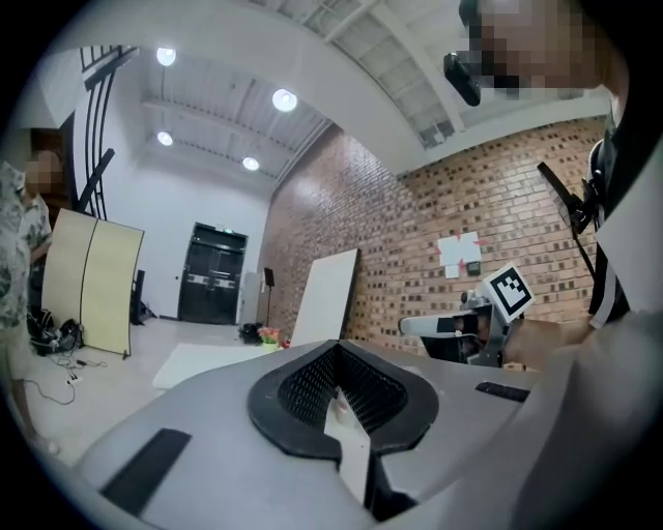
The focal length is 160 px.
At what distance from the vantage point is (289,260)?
323.9cm

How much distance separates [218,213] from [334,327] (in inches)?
227.52

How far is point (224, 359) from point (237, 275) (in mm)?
5101

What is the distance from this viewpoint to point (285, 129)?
389.0cm

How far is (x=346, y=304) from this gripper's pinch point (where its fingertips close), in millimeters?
1439

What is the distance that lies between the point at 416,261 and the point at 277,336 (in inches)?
49.53

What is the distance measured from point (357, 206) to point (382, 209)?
41.6 cm

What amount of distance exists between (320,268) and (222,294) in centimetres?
451.2

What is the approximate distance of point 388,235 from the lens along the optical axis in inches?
59.08

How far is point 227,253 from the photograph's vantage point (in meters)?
4.894

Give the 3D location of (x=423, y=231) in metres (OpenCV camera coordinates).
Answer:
(0.753, -0.280, 1.227)

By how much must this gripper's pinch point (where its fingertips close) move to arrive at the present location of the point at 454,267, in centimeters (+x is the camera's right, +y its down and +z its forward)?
(86.4, -2.7, 87.9)

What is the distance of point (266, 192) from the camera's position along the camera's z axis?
5954 mm

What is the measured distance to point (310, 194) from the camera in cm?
313.3

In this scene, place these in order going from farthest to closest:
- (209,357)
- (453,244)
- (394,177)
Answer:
(394,177), (453,244), (209,357)

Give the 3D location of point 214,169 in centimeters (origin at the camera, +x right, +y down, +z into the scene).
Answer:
(-452.7, -357.9, 450.9)

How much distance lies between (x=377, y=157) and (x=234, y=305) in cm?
580.5

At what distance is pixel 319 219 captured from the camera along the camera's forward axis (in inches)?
102.02

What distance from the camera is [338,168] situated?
251.1 centimetres

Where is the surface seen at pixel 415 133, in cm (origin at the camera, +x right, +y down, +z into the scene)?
(76.7, -125.0, 113.4)

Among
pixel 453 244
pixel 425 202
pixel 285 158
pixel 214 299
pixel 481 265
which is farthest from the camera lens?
pixel 285 158

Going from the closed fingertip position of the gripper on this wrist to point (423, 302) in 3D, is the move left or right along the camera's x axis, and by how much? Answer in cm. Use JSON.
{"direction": "right", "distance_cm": 68.6}

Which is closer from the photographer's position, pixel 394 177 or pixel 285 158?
pixel 394 177

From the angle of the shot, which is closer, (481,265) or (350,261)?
(481,265)

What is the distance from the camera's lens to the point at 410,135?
1.043 metres

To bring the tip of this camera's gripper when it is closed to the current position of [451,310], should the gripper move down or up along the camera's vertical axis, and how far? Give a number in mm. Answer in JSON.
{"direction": "down", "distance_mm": 277}
